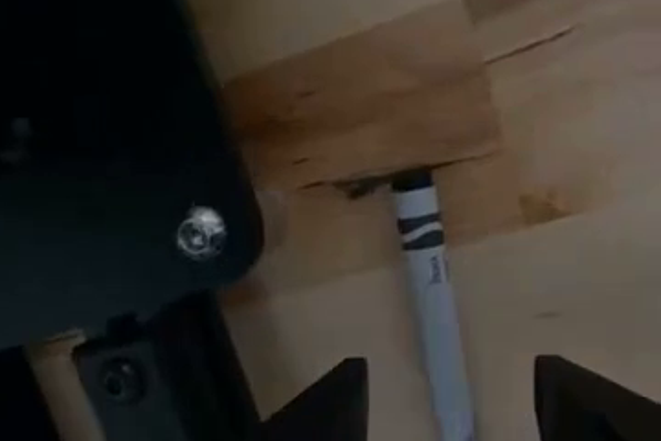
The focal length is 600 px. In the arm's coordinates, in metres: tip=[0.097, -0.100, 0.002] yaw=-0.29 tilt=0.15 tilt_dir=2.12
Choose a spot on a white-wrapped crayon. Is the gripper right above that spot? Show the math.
White-wrapped crayon: at (437, 355)
Where the gripper would land: (461, 344)
Error right in the image ≈ -0.005 m
Error up in the image ≈ -0.003 m
Image right, in the arm's axes = (cos(yaw), sin(yaw)) = (cos(-0.29), sin(-0.29)) = (0.958, -0.286)
Image up, in the arm's axes = (-sin(yaw), cos(yaw)) = (0.286, 0.958)
Move = error right × image right + error up × image up = -0.005 × (0.958, -0.286) + (-0.003) × (0.286, 0.958) = (-0.006, -0.001) m
Target = tip + move = (0.097, -0.100) + (-0.006, -0.001) = (0.091, -0.101) m
Length of the move = √((-0.006)² + (-0.001)²) = 0.006 m
Lined up (within 0.02 m)? 0.006 < 0.02, so yes
